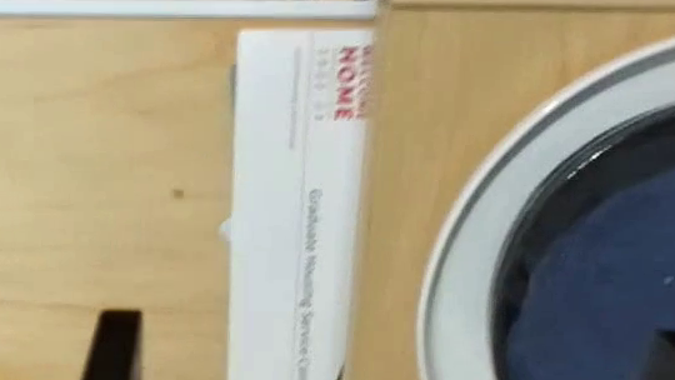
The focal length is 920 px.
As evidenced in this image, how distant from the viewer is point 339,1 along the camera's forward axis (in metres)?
0.429

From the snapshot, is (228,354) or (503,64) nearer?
(503,64)

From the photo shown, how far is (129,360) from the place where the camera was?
0.132 metres

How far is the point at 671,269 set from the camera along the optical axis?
454mm

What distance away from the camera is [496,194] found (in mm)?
431

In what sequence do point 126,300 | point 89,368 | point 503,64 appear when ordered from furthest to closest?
1. point 126,300
2. point 503,64
3. point 89,368

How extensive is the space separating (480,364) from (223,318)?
0.447ft

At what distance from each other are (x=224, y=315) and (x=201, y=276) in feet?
0.088

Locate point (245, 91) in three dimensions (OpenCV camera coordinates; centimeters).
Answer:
(-4.4, -4.7, 43.8)

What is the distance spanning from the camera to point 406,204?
0.436 metres

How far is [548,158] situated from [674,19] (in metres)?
0.078

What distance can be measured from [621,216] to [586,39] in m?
0.084

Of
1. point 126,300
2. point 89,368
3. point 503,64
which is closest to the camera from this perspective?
point 89,368

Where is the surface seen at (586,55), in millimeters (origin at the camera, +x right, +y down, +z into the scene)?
(108, -58, 421)

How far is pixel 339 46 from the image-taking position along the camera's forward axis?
43.4cm

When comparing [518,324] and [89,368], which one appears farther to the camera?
[518,324]

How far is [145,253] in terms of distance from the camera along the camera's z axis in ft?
1.537

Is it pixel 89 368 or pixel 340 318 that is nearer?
pixel 89 368

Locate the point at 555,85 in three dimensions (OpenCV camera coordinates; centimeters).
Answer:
(9.5, -4.6, 42.4)

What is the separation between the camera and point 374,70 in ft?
1.377

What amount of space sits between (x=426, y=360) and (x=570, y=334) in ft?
0.233

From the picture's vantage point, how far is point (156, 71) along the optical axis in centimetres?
43.3

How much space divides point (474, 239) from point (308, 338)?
0.116m
